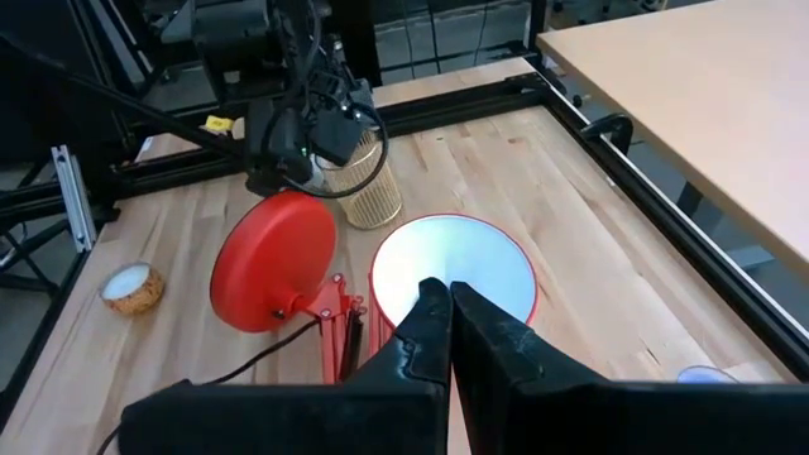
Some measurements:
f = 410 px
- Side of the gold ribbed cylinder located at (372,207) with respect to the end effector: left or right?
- I'd say left.
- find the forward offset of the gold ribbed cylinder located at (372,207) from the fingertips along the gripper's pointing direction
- Approximately 40.7 centimeters.
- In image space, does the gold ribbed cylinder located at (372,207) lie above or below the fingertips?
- In the 2D image, the gold ribbed cylinder located at (372,207) is above the fingertips.
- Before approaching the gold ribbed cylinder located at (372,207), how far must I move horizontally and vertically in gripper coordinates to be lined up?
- Go 6.3 centimeters to the left and 10.1 centimeters down.
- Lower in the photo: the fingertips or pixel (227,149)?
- The fingertips are lower in the photo.
